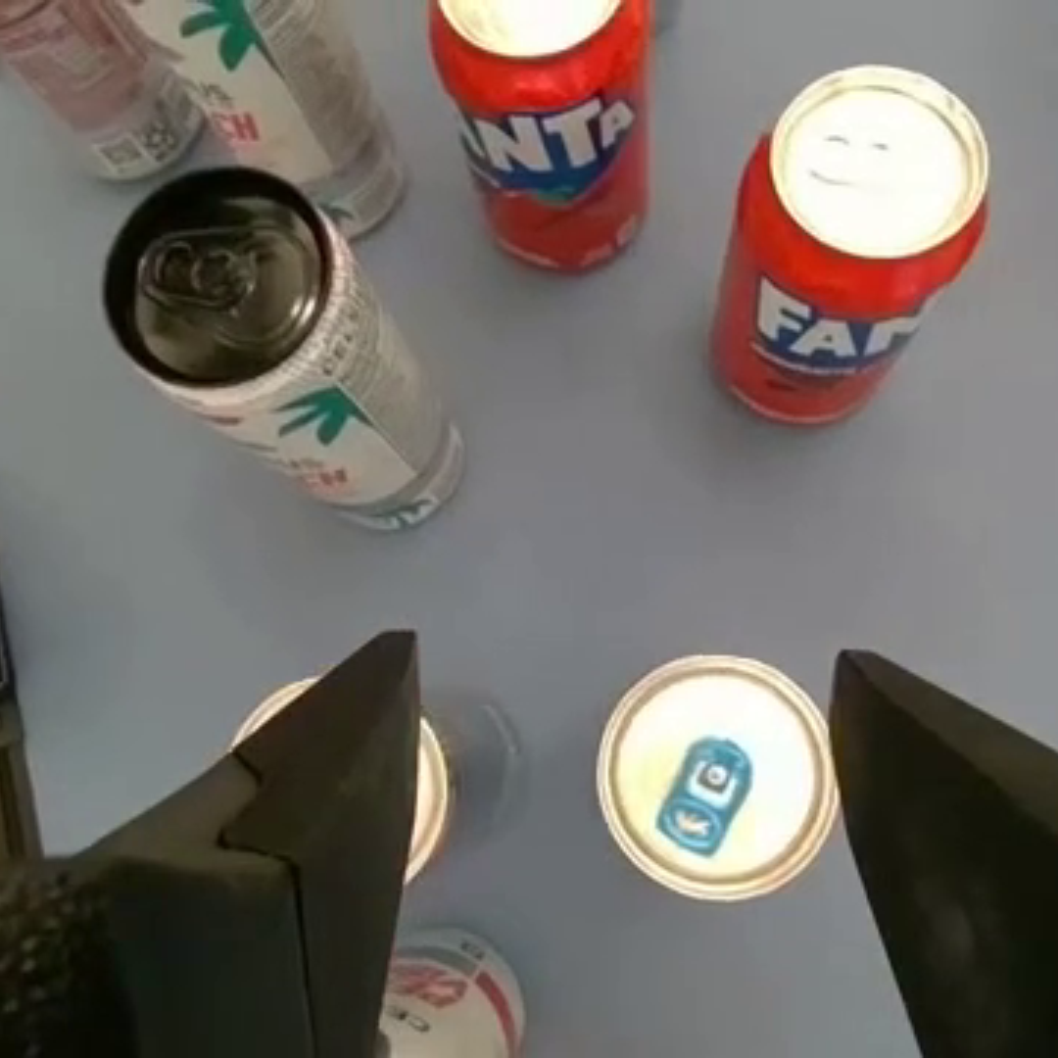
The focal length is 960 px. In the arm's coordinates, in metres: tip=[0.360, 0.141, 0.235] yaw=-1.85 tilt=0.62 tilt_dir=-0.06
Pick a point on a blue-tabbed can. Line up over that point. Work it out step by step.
Blue-tabbed can: at (712, 771)
Going straight down, the gripper lands at: (663, 730)
Offset right in the image ≈ 0.011 m
Offset up in the image ≈ -0.008 m
Image right, in the arm's axes = (cos(yaw), sin(yaw)) = (cos(-1.85), sin(-1.85)) = (-0.276, -0.961)
Image up, in the arm's axes = (-sin(yaw), cos(yaw)) = (0.961, -0.276)
Move = offset right × image right + offset up × image up = 0.011 × (-0.276, -0.961) + (-0.008) × (0.961, -0.276) = (-0.011, -0.008) m
Goal = tip + move = (0.360, 0.141) + (-0.011, -0.008) = (0.349, 0.133) m
Distance to move = √((-0.011)² + (-0.008)²) = 0.014 m
Lined up before moving (within 0.02 m)? 0.014 < 0.02, so yes
